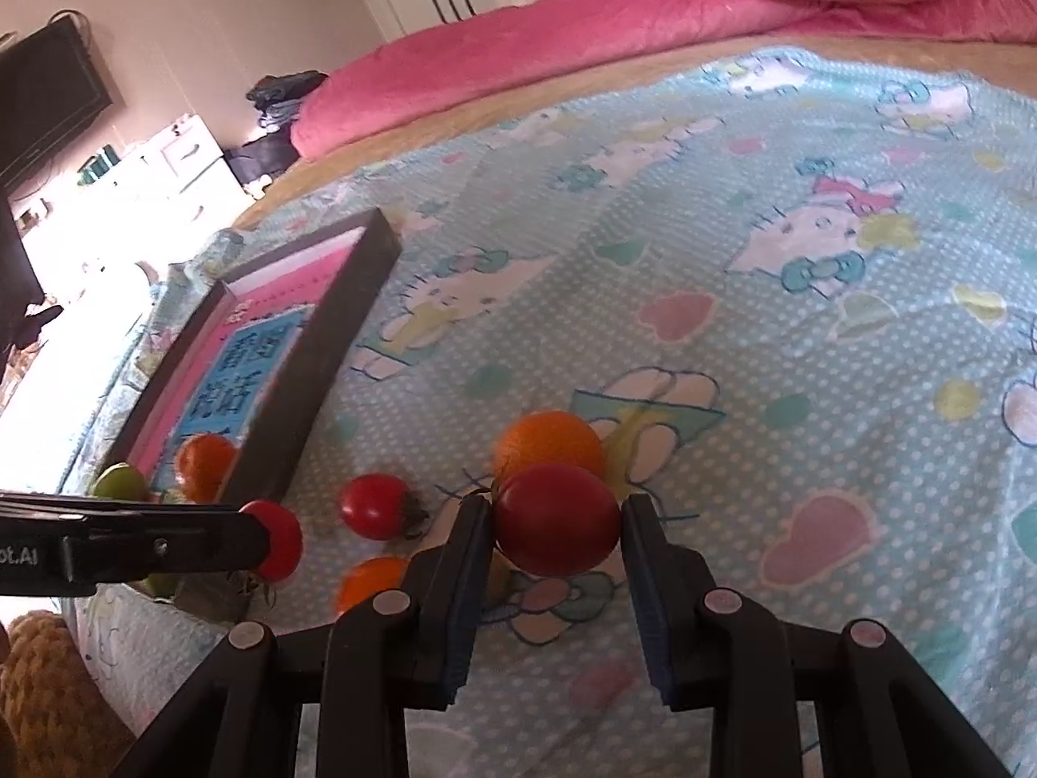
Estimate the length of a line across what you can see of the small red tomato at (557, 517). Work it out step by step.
Real size ≈ 2.8 cm
Opposite edges: (557, 464), (557, 577)
Apparent size = 577 − 464 = 113 px
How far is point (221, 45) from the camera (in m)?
1.44
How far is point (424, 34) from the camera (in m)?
0.76
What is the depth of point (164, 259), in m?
1.09
